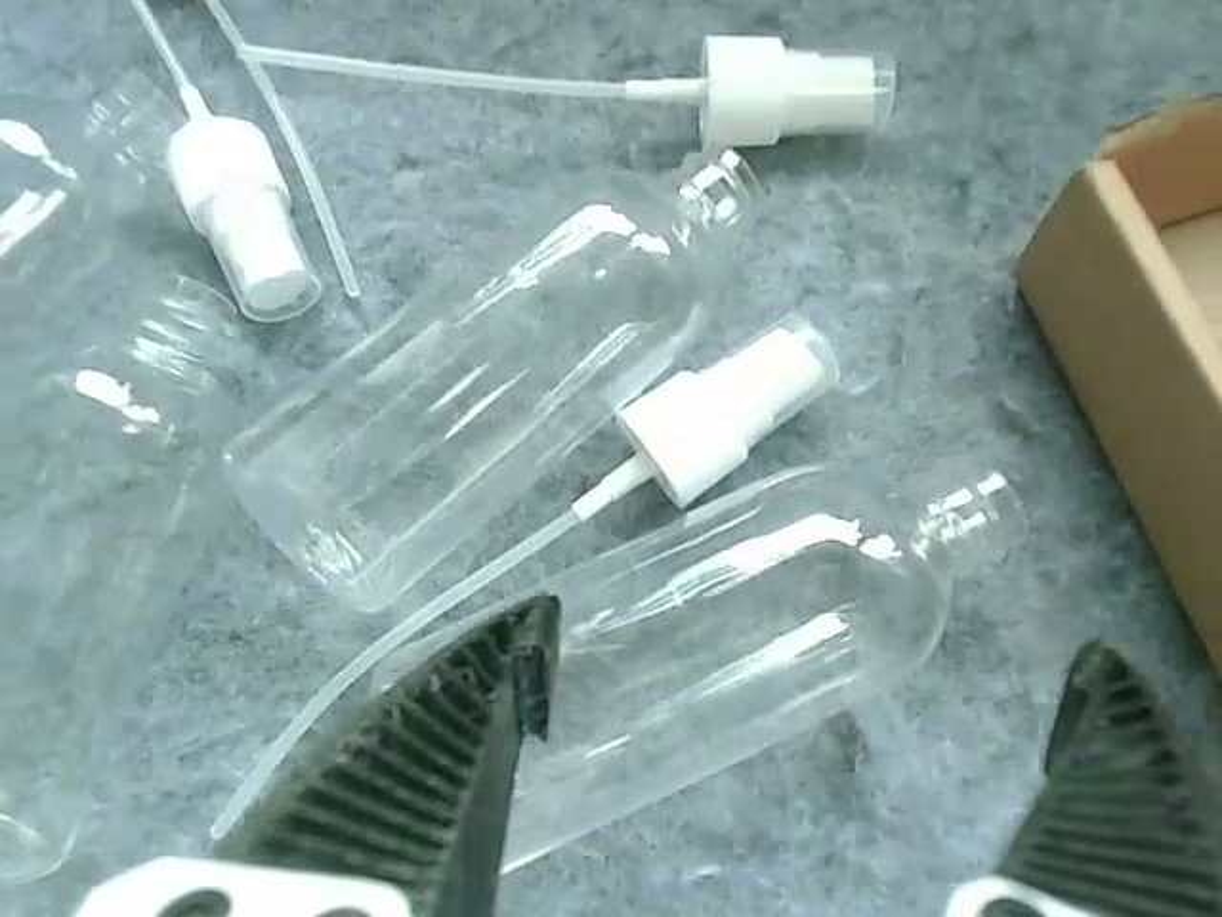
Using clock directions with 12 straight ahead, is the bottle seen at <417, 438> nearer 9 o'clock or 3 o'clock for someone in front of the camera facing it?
3 o'clock.
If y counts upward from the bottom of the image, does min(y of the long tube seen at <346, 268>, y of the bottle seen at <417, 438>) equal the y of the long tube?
No.
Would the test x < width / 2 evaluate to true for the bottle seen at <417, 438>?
Yes.
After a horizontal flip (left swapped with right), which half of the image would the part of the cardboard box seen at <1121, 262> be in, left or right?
Left.
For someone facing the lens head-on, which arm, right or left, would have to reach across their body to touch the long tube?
Left.
